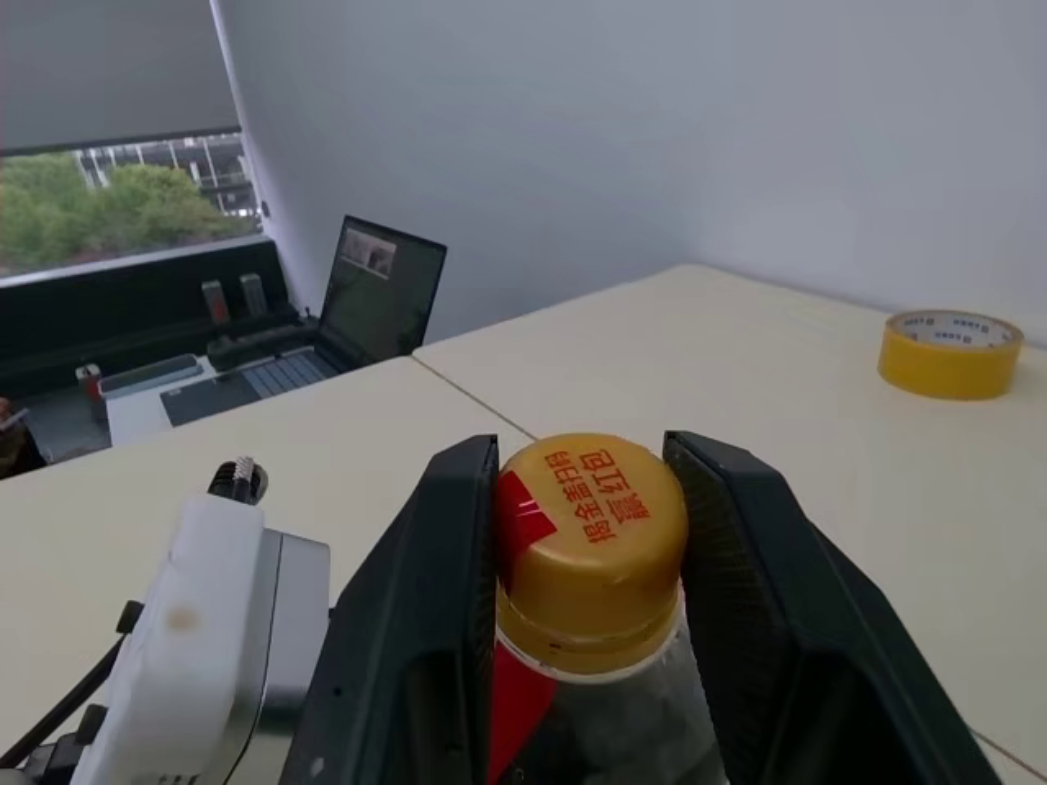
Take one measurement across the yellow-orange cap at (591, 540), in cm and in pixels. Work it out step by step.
True size ≈ 3.3 cm
Opposite edges: (591, 434), (591, 677)
Size in the image = 677 − 434 = 243 px
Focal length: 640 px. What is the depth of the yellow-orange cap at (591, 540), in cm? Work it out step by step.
Depth = focal length × true size ÷ size in the image = 640 × 3.3 ÷ 243 = 8.7 cm
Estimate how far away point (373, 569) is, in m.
0.07
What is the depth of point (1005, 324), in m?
0.47
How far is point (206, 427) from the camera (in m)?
0.53
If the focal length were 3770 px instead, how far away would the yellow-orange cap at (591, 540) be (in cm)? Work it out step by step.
Depth = focal length × true size ÷ size in the image = 3770 × 3.3 ÷ 243 = 51.2 cm
